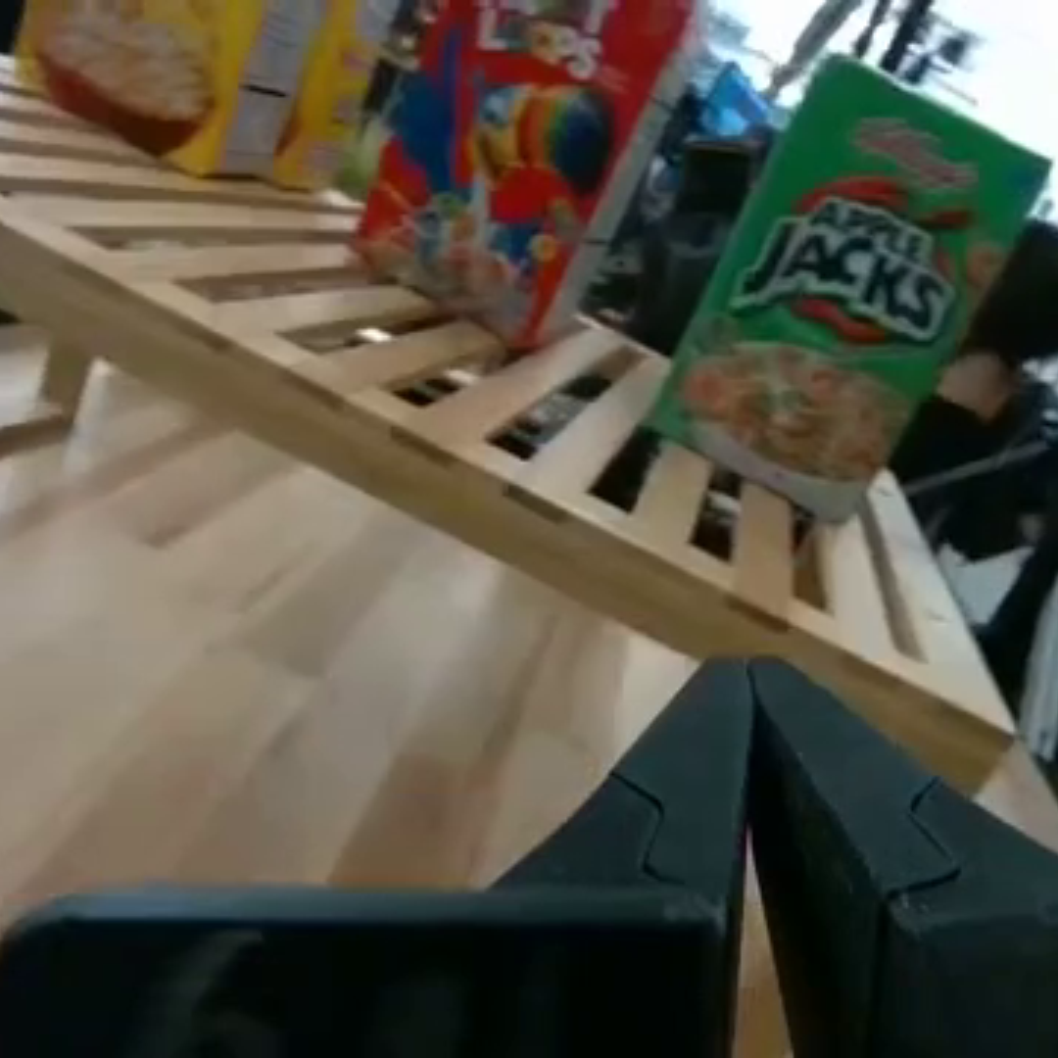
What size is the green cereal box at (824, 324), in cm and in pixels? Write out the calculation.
Physical size ~ 11.8 cm
Opposite edges: (744, 474), (942, 106)
Size in pixels = sqrt((942 - 744)**2 + (474 - 106)**2) = 418 px
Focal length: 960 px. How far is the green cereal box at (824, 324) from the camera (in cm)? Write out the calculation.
Depth = focal length * physical size / size in pixels = 960 * 11.8 / 418 = 27.1 cm
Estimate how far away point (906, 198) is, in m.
0.27
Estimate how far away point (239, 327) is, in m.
0.21
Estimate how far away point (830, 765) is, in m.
0.08
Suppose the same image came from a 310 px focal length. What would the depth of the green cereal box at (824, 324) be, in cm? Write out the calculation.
Depth = focal length * physical size / size in pixels = 310 * 11.8 / 418 = 8.8 cm
